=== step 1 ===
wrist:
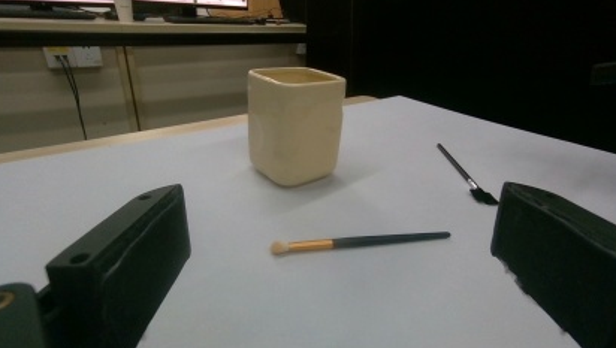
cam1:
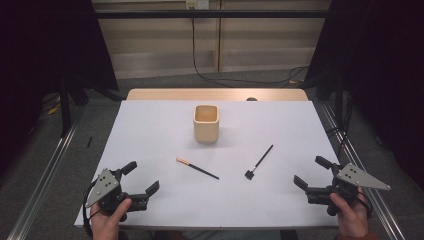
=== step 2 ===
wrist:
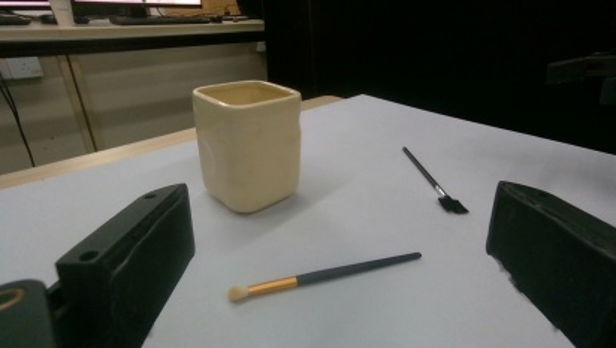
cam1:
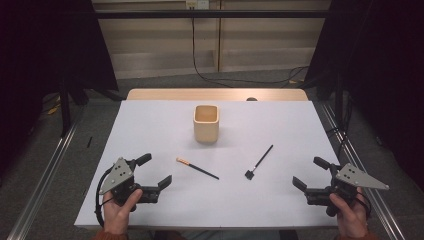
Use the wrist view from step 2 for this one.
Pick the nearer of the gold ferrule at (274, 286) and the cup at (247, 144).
The gold ferrule
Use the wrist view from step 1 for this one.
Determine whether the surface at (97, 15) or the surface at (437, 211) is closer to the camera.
The surface at (437, 211)
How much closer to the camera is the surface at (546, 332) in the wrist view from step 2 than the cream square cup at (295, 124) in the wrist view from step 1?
0.091 m
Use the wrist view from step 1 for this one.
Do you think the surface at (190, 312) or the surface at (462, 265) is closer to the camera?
The surface at (190, 312)
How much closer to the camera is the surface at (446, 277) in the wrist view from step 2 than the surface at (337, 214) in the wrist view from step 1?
0.056 m
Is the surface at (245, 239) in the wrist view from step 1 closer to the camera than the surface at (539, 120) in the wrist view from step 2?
Yes
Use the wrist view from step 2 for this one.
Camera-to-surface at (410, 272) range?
~0.257 m
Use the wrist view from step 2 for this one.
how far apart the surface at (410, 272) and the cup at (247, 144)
~0.169 m
